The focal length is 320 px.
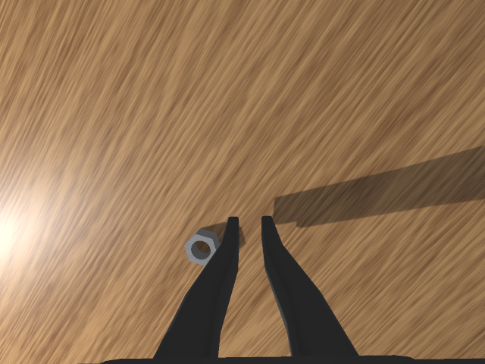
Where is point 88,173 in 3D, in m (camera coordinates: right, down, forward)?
(-0.086, -0.005, 0.176)

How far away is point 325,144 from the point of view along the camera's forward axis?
15.2cm

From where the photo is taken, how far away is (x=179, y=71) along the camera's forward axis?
0.512 feet

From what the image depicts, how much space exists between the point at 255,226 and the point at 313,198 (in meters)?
0.03

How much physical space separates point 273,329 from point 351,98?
0.425 feet

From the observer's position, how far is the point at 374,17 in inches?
5.42

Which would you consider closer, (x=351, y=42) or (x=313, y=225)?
(x=351, y=42)

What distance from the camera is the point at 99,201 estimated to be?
7.03 inches

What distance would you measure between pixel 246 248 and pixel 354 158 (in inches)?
2.85

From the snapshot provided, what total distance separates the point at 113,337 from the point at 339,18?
217 millimetres

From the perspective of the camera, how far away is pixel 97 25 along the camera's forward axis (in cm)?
15.8

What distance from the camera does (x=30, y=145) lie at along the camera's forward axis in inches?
7.01

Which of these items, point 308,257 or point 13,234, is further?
point 13,234

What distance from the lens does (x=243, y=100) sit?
154 mm

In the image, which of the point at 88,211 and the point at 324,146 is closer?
the point at 324,146

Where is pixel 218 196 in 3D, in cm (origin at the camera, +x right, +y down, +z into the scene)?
(-1.3, 0.7, 16.6)

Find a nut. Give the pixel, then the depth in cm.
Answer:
[196, 251], 17.1 cm

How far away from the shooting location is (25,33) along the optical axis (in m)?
0.17
